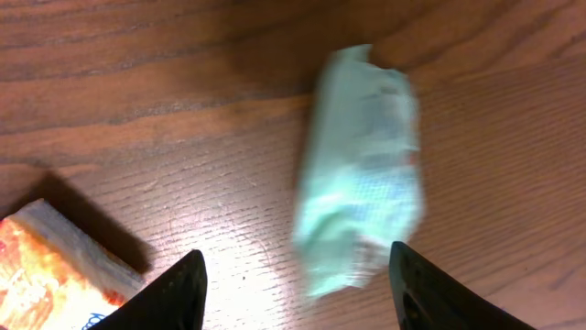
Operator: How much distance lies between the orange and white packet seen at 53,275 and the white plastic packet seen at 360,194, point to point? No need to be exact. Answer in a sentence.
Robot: The 3D distance between the orange and white packet seen at 53,275 and the white plastic packet seen at 360,194 comes to 7 inches.
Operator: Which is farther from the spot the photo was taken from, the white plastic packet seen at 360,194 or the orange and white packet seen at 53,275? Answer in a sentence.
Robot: Looking at the white plastic packet seen at 360,194 and the orange and white packet seen at 53,275, the one further back is the white plastic packet.
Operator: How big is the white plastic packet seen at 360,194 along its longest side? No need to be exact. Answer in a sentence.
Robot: The real-world length of the white plastic packet seen at 360,194 comes to approximately 6 inches.
